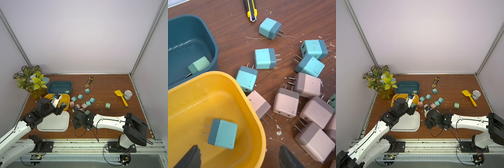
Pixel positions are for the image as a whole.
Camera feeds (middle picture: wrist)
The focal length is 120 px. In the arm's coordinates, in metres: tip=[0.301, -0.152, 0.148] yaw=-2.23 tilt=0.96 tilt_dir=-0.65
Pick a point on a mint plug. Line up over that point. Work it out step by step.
Mint plug: pixel (199, 65)
Going straight down, the gripper lands at: (238, 148)
Offset right in the picture ≈ -0.088 m
Offset up in the picture ≈ 0.152 m
Picture right, in the arm's axes = (cos(yaw), sin(yaw)) = (cos(-2.23), sin(-2.23)) = (-0.612, -0.790)
Picture up, in the arm's axes = (-sin(yaw), cos(yaw)) = (0.790, -0.612)
Move = offset right * picture right + offset up * picture up = -0.088 * (-0.612, -0.790) + 0.152 * (0.790, -0.612) = (0.174, -0.024) m
Target = tip + move = (0.301, -0.152) + (0.174, -0.024) = (0.475, -0.176) m
Length of the move = sqrt(0.174^2 + (-0.024)^2) = 0.176 m
Lined up before the move (within 0.02 m)? 0.176 >= 0.02, so no
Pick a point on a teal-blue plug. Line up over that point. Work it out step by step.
Teal-blue plug: pixel (223, 133)
Going straight down, the gripper lands at: (238, 148)
Offset right in the picture ≈ -0.026 m
Offset up in the picture ≈ 0.020 m
Picture right, in the arm's axes = (cos(yaw), sin(yaw)) = (cos(-2.23), sin(-2.23)) = (-0.612, -0.790)
Picture up, in the arm's axes = (-sin(yaw), cos(yaw)) = (0.790, -0.612)
Move = offset right * picture right + offset up * picture up = -0.026 * (-0.612, -0.790) + 0.020 * (0.790, -0.612) = (0.032, 0.008) m
Target = tip + move = (0.301, -0.152) + (0.032, 0.008) = (0.333, -0.144) m
Length of the move = sqrt(0.032^2 + 0.008^2) = 0.033 m
Lined up before the move (within 0.02 m)? 0.033 >= 0.02, so no
